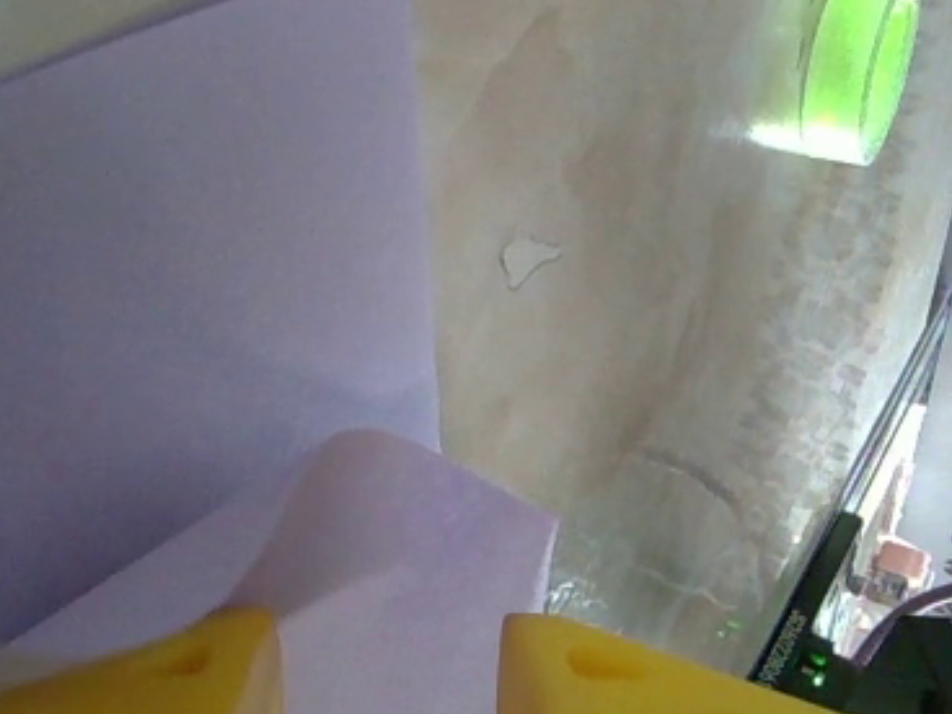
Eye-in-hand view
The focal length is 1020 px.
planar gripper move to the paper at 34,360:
0.025 m to the left and 0.036 m up
